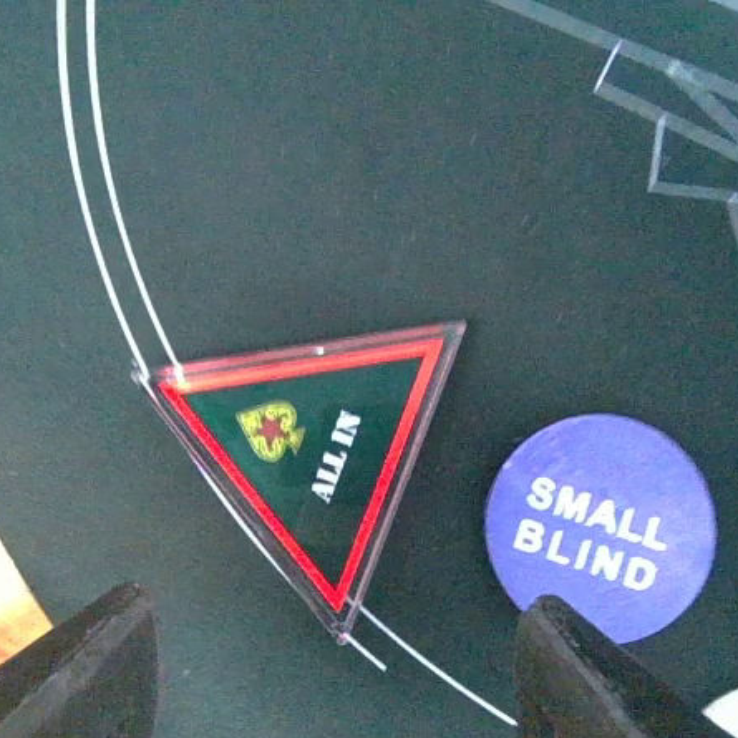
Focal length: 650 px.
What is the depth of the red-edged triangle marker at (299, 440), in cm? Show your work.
Physical size: about 5.9 cm
Edges: (149, 383), (405, 481)
Apparent size = sqrt((405 - 149)^2 + (481 - 383)^2) = 274 px
Depth = focal length * physical size / apparent size = 650 * 5.9 / 274 = 14.0 cm
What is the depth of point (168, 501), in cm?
13.9
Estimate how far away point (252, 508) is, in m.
0.138
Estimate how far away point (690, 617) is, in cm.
13.5
